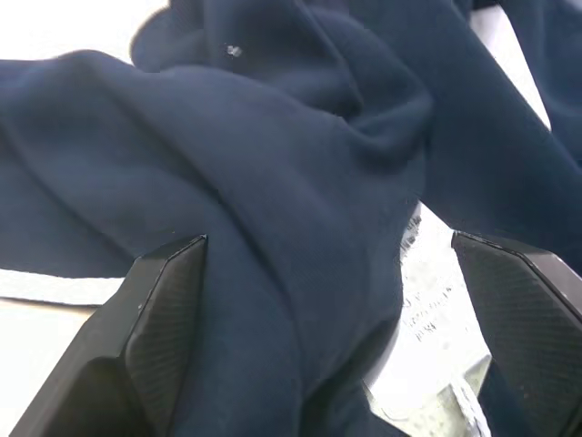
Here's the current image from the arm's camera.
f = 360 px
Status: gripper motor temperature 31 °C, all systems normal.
**The spot near 432,309 from the surface at 192,151, distance? Measure in m. Reply in plain English.**
Going straight from the spot near 432,309 to the surface at 192,151 covers 0.096 meters.

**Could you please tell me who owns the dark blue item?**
Sorry, I can't tell from the photo.

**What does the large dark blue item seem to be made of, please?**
It seems to be made of soft fabric.

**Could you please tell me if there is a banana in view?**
No, there is no banana in view.

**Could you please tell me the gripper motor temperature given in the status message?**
It is 31 °C.

**what is distance of the surface at 334,140 to the camera
Measure in m. Reply in plain English.**
The surface at 334,140 appears at a camera distance of 0.118 meters.

**Please verify whether the lens is less than 0.3 meters from the spot near 432,309. (yes/no)**
Yes

